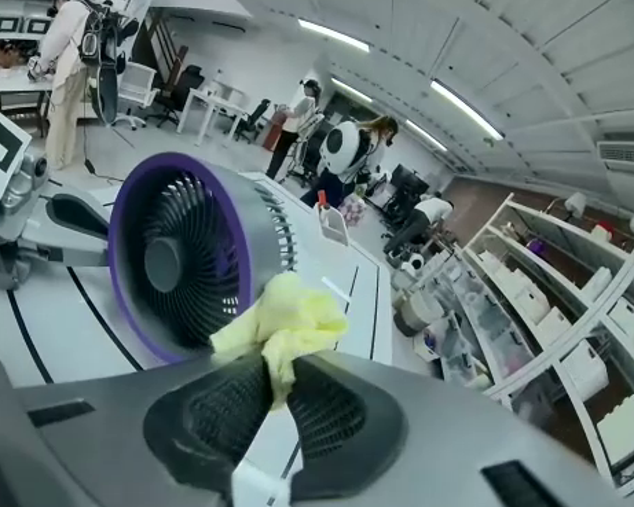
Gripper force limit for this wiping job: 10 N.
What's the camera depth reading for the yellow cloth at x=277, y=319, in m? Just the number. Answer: 0.10
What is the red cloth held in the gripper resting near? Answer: The cloth in the gripper is pale yellow, not red, and it is next to a round grey object with a purple rim.
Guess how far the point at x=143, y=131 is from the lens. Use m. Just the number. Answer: 2.05
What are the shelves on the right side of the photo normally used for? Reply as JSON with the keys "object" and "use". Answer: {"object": "shelves", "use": "storing bins and other items"}
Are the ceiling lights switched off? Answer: No, they are on.
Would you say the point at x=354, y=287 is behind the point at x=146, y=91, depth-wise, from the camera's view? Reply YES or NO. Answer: NO.
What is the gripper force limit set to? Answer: 10 N
